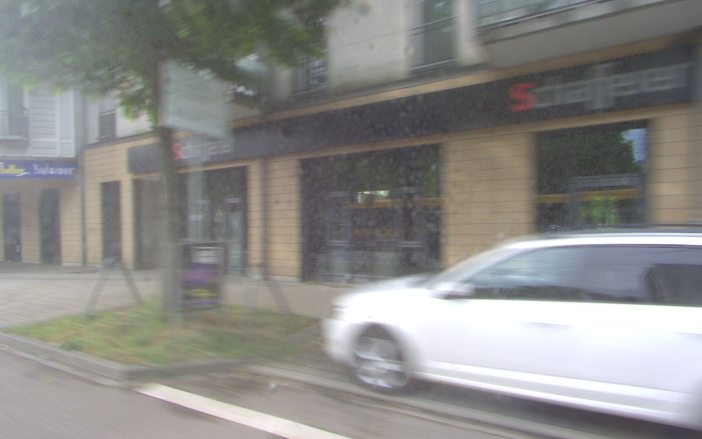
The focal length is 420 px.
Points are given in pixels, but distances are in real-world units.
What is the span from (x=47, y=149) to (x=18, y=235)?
713cm

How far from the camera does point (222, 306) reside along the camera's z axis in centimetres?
541

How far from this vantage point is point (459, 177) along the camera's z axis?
8441mm

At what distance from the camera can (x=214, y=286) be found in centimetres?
531

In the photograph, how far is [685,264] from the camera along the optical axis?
10.1ft

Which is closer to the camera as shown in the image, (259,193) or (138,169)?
(259,193)

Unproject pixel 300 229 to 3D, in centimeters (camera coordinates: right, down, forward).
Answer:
(-128, 26, 1043)

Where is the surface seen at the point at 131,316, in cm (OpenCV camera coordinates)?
(-326, 138, 602)

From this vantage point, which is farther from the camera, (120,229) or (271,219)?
(120,229)

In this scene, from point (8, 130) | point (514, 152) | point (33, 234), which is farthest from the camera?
point (33, 234)

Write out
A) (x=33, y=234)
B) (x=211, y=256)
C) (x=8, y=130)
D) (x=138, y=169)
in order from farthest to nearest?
(x=33, y=234), (x=8, y=130), (x=138, y=169), (x=211, y=256)

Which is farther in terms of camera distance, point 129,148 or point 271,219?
point 129,148

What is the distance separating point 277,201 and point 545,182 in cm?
1310

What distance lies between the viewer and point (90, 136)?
50.2ft

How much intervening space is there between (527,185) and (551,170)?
926 centimetres

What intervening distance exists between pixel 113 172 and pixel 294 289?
9244 millimetres

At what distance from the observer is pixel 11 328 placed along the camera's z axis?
584cm

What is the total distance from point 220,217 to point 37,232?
8.97 m

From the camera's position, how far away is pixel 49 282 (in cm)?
1075

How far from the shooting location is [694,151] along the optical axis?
669cm

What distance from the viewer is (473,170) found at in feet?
27.2

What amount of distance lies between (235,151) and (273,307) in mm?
5606

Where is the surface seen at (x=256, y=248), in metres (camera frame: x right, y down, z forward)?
(-2.53, 0.74, 11.04)
